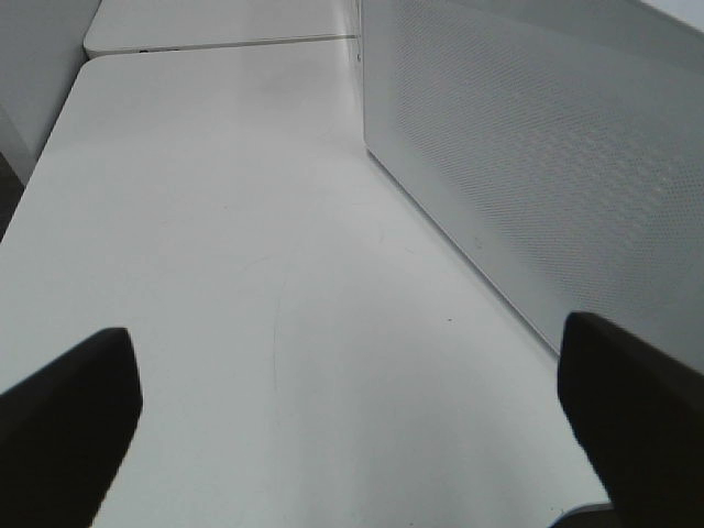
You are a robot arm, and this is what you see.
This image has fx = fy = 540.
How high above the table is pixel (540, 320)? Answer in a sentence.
Pixel (540, 320) is 0.7 inches above the table.
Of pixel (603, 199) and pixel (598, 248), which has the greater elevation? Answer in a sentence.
The one that's higher is pixel (603, 199).
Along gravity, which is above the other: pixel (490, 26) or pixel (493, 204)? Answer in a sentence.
Of pixel (490, 26) and pixel (493, 204), pixel (490, 26) is higher.
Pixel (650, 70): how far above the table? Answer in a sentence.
Measured up from the table, pixel (650, 70) is at 9.0 inches.
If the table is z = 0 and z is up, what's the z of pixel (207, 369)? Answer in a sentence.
Relative to the table, the height of pixel (207, 369) is 0.0 inches.
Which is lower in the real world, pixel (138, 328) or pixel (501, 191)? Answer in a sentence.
Of pixel (138, 328) and pixel (501, 191), pixel (138, 328) is lower.
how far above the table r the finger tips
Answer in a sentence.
The fingertips are 10.1 inches off the table.
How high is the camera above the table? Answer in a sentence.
The camera is 14.5 inches above the table.
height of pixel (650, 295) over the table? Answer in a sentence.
Relative to the table, the height of pixel (650, 295) is 4.8 inches.
